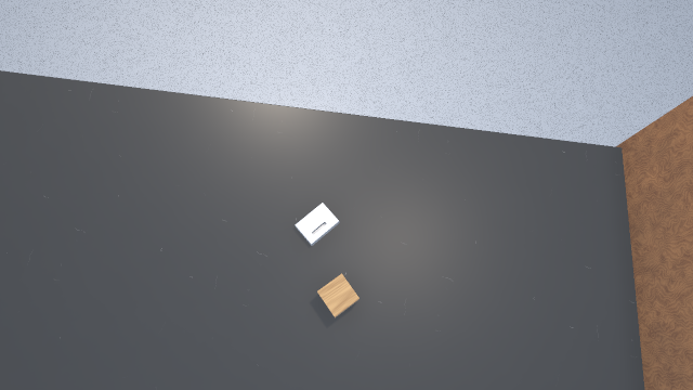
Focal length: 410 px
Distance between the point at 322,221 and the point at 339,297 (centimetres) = 15 cm
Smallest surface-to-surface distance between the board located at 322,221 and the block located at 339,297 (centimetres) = 8 cm
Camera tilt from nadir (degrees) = 18 degrees
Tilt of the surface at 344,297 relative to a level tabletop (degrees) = 0 degrees
